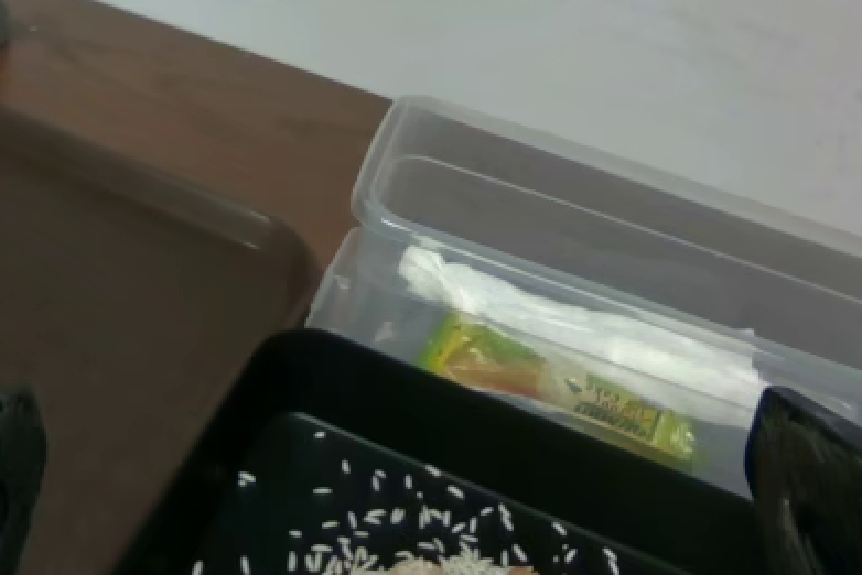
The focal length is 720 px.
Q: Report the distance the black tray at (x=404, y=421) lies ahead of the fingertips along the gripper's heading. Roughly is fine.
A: 16 cm
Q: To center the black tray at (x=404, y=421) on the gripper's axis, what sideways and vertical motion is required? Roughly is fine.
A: 1 cm to the right, 14 cm down
